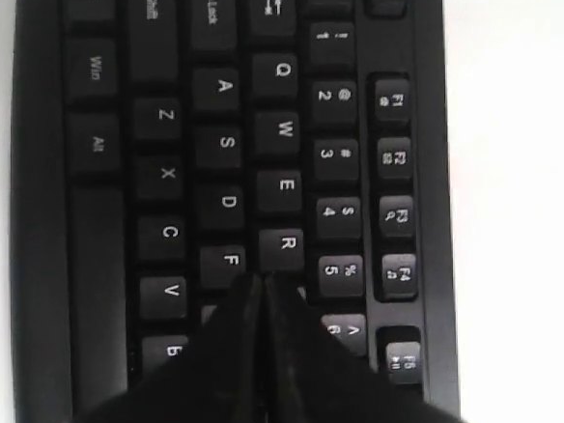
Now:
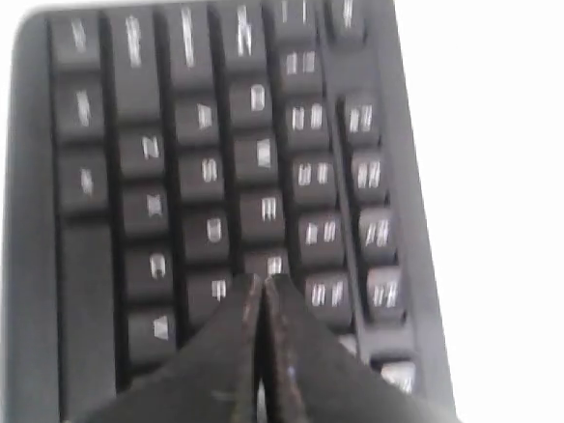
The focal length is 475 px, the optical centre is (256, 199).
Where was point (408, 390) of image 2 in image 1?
[412, 367]
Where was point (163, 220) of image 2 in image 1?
[177, 190]
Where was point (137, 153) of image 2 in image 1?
[152, 119]
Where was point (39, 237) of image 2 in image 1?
[48, 196]
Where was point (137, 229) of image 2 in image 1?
[150, 196]
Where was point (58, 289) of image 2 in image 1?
[69, 251]
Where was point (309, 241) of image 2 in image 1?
[326, 221]
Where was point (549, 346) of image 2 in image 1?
[548, 326]
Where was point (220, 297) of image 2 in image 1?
[232, 271]
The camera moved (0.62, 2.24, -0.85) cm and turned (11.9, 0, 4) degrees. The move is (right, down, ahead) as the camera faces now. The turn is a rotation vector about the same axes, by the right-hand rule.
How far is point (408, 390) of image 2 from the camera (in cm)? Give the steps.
Match in image 1: (412, 367)
Lens distortion: small
With the camera's turn undone = (412, 367) rotated by (-11.9, 0, -4) degrees = (444, 475)
Parallax in y = 475 - 390 = 85 px
Pixels from centre = 475 - 199 = 276 px
Depth = (focal length * move down - pixels from centre * move ahead) / parallax = (475 * 2.24 - 276 * (-0.85)) / 85 = (1064 - (-234.6)) / 85 = 1298.6 / 85 = 15.3 cm
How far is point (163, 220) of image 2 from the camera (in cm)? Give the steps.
Match in image 1: (177, 190)
Lens distortion: small
With the camera's turn undone = (177, 190) rotated by (-11.9, 0, -4) degrees = (179, 295)
Parallax in y = 295 - 220 = 75 px
Pixels from centre = 295 - 199 = 96 px
Depth = (focal length * move down - pixels from centre * move ahead) / parallax = (475 * 2.24 - 96 * (-0.85)) / 75 = (1064 - (-81.6)) / 75 = 1145.6 / 75 = 15.3 cm
